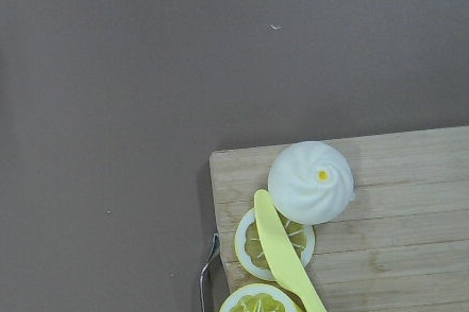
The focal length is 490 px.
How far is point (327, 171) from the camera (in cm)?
33.4
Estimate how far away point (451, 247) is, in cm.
36.6
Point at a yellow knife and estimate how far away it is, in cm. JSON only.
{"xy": [291, 276], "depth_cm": 35.5}
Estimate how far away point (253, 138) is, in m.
0.391
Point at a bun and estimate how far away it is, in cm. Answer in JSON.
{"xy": [312, 182], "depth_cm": 33.4}
